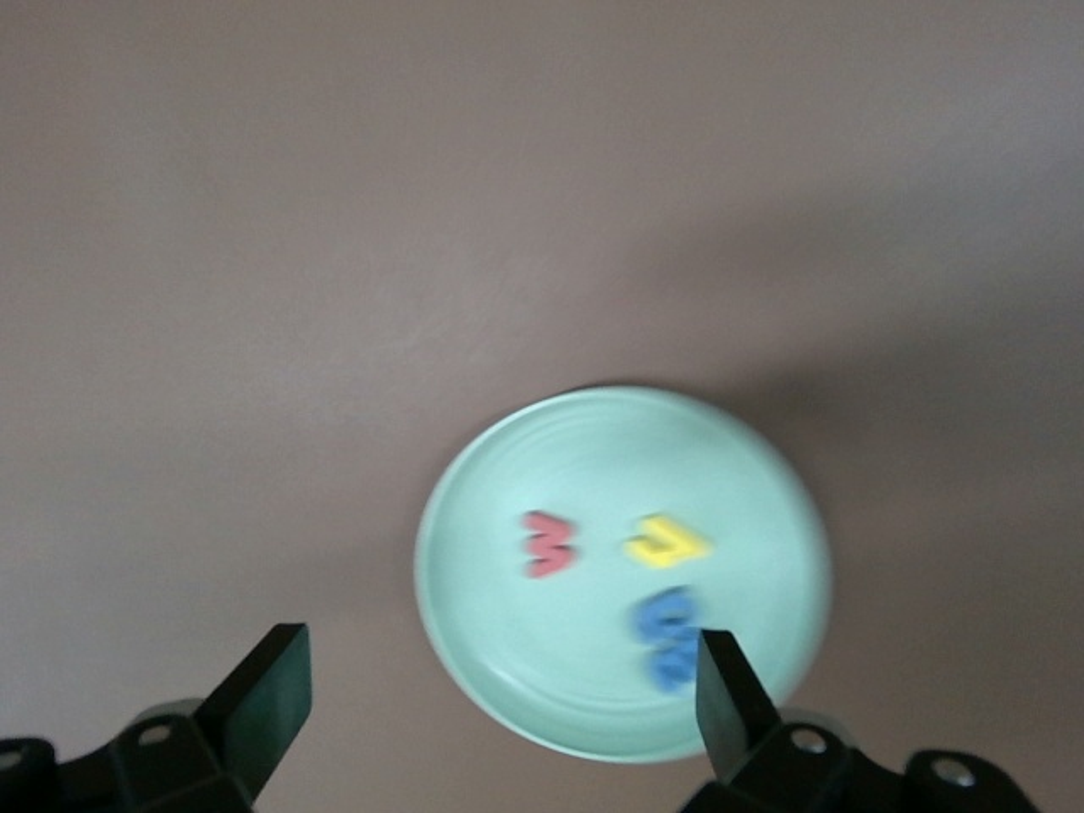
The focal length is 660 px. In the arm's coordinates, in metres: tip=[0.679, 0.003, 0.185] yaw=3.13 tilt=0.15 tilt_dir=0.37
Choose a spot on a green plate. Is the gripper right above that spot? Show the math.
Green plate: pixel (615, 520)
Going straight down, the gripper lands at: (576, 481)
Error right in the picture ≈ 0.020 m
Error up in the picture ≈ -0.021 m
Picture right, in the arm's axes = (cos(yaw), sin(yaw)) = (cos(3.13), sin(3.13)) = (-1.000, 0.012)
Picture up, in the arm's axes = (-sin(yaw), cos(yaw)) = (-0.012, -1.000)
Move = error right × picture right + error up × picture up = 0.020 × (-1.000, 0.012) + (-0.021) × (-0.012, -1.000) = (-0.020, 0.021) m
Goal = tip + move = (0.679, 0.003) + (-0.020, 0.021) = (0.659, 0.024) m
Length of the move = √((-0.020)² + 0.021²) = 0.029 m
Lined up (within 0.02 m)? 0.029 ≥ 0.02, so no
